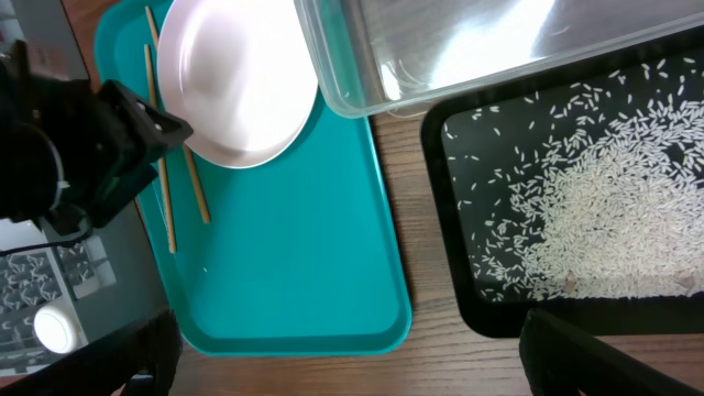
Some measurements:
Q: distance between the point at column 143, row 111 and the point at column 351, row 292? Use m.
0.240 m.
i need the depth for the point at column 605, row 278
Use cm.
27.0 cm.
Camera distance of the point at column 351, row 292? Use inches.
14.0 in.
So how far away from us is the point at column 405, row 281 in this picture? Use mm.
325 mm.
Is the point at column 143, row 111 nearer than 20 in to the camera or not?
Yes.
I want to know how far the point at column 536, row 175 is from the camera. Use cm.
27.5 cm.
